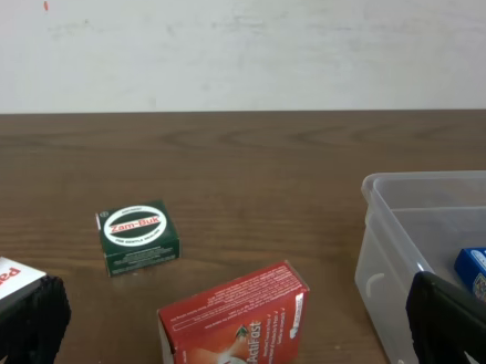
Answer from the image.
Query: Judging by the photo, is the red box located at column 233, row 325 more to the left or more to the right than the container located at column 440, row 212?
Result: Left.
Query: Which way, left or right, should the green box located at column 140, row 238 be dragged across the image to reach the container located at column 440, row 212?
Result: Right.
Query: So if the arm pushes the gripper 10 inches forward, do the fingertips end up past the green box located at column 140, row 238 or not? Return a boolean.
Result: True
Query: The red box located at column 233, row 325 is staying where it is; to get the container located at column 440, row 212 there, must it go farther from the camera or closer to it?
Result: Closer.
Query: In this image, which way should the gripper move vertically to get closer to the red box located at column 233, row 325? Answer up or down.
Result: Down.
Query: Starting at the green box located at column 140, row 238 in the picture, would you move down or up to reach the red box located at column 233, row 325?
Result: Down.
